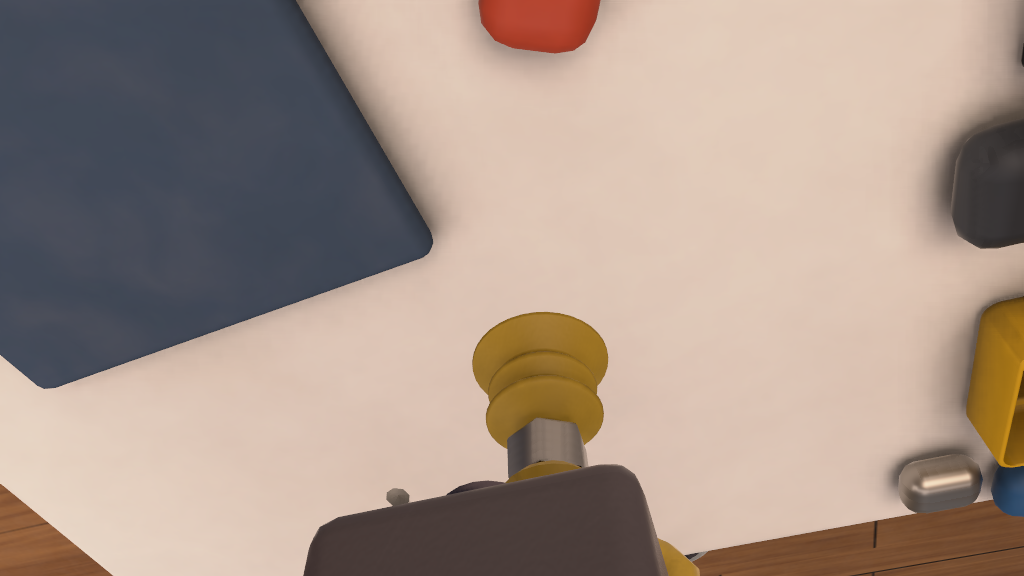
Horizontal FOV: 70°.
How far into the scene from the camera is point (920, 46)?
31.1 centimetres

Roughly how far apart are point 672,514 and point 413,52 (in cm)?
37.3

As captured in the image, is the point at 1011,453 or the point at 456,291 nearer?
the point at 456,291

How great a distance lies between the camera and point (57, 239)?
337 millimetres

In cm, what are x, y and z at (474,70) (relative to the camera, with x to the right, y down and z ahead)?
(-1.6, -9.2, 31.1)

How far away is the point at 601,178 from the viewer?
0.346m

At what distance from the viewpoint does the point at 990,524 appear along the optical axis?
1.889m

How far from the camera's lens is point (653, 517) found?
1.721 feet

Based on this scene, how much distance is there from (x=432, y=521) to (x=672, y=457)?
0.441 m

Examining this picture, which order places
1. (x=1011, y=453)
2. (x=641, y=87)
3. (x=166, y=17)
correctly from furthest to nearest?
(x=1011, y=453) → (x=641, y=87) → (x=166, y=17)

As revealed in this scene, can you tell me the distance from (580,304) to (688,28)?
15.3 centimetres

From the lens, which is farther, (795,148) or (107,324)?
(107,324)

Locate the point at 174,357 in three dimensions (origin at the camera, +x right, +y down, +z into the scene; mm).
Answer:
(-189, 39, 410)

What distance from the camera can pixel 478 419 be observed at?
45.2cm

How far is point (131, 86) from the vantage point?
0.958ft

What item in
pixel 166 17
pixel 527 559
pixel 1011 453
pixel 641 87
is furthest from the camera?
pixel 1011 453

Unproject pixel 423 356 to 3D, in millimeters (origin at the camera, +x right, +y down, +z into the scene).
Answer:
(-50, 39, 416)

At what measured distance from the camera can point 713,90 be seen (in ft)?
1.051

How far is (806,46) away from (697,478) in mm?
298

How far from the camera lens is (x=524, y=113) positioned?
32.4 cm

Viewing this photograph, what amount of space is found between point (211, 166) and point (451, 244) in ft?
0.380

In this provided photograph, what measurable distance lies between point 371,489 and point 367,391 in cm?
9.6
